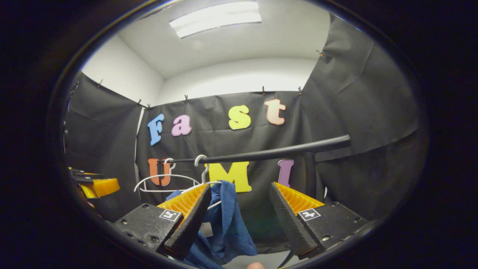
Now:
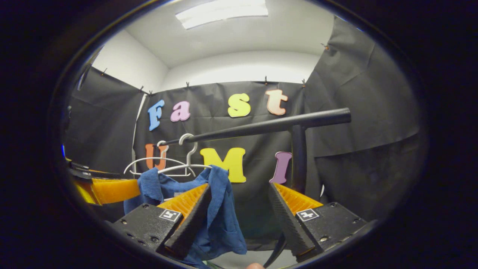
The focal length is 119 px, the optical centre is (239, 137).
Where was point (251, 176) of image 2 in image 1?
[256, 184]
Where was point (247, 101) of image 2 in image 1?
[247, 113]
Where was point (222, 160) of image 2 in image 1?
[227, 171]
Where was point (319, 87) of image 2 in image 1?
[316, 95]
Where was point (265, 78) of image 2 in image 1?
[262, 88]
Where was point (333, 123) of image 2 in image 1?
[336, 148]
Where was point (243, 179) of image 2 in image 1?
[249, 188]
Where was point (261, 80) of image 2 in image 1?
[258, 90]
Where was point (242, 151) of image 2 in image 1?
[246, 162]
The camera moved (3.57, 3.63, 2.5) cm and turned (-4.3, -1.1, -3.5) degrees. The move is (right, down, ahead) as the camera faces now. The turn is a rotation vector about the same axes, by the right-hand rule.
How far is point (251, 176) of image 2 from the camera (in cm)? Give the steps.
In image 1: (256, 184)
Lens distortion: too large to triangulate
Estimated depth: about 81.3 cm
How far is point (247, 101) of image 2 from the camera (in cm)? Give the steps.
In image 1: (247, 113)
Lens distortion: too large to triangulate
Estimated depth: about 99.5 cm
